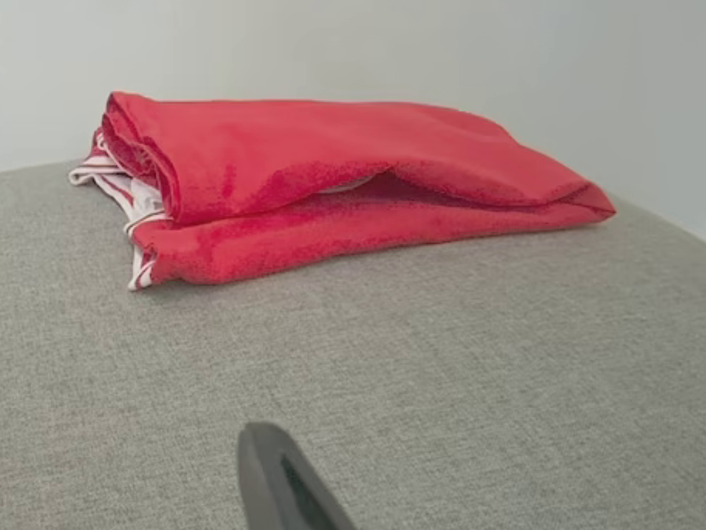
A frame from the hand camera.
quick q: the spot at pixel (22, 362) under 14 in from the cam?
yes

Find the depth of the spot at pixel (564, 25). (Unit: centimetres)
79.6 cm

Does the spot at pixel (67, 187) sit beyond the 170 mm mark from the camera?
yes

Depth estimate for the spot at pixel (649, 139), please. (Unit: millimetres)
891 mm

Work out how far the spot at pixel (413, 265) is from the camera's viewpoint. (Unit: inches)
13.4 in

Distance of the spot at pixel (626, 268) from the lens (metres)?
0.362 m

